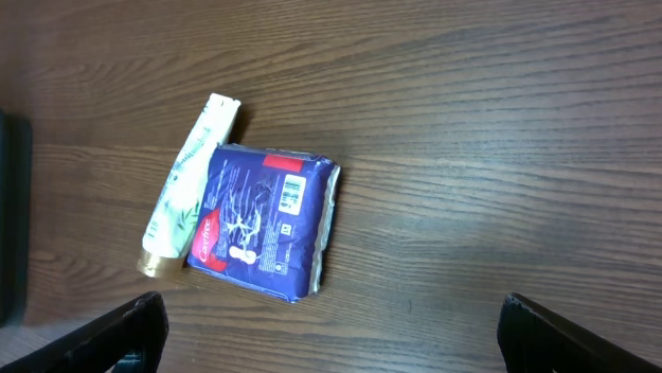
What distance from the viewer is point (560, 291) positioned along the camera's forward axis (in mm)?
269

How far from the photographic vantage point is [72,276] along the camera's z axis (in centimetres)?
48.5

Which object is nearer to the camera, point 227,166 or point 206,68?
point 227,166

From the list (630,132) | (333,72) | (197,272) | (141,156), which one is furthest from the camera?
(141,156)

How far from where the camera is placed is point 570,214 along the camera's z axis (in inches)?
10.65

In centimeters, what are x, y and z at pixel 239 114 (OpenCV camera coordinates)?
(-10.5, -8.2, 39.4)

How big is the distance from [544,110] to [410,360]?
244 mm

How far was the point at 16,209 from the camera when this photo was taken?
0.52m

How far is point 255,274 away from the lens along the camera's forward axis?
0.996 feet

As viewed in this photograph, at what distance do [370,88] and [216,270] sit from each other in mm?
228

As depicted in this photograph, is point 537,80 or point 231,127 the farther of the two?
point 231,127

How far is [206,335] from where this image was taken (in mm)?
391

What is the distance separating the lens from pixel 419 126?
0.32m

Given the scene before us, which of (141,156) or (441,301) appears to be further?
(141,156)

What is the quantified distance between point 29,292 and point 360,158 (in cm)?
55.7

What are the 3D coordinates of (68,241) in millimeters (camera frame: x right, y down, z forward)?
(-381, 79, 493)

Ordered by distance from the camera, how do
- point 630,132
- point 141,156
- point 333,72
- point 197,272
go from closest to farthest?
point 630,132 → point 333,72 → point 197,272 → point 141,156

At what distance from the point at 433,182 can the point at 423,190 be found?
11 mm

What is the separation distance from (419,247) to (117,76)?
46.6 cm

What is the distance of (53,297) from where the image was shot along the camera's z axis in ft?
1.63

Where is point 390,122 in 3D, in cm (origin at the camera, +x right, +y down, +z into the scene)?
(5.7, -6.1, 32.9)

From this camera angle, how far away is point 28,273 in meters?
0.52

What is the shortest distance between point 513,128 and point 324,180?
0.17 metres
